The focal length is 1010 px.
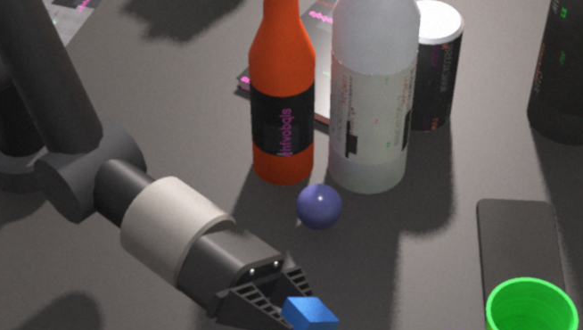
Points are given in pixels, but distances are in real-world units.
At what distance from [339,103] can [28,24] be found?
27.8 cm

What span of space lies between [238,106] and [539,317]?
397 mm

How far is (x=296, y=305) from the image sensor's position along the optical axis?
2.452ft

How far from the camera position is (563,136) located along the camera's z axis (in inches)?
39.63

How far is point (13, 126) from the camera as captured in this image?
3.043ft

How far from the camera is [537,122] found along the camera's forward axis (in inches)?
40.22

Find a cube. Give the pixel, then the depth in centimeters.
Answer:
[308, 325], 73.4 centimeters

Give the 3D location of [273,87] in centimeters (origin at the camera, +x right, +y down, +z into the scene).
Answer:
(-1.6, -6.8, 88.8)

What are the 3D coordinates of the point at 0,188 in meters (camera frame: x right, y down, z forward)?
(-0.277, 0.023, 0.968)

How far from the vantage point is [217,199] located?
37.98 inches

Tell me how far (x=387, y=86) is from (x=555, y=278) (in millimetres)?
226

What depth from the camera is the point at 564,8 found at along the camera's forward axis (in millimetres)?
918

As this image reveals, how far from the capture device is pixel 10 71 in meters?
0.807

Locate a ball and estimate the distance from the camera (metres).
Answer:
(318,207), 0.907 metres

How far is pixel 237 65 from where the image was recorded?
1102 mm

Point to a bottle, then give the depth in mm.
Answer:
[282,81], 882 mm
